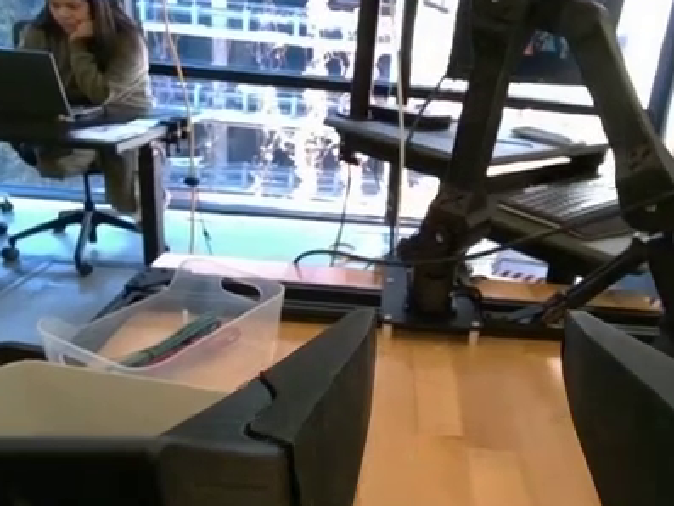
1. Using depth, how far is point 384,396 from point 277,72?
Roughly 2.96 m.
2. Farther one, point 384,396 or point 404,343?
Point 404,343.
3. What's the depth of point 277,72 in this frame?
Roughly 3.24 m.
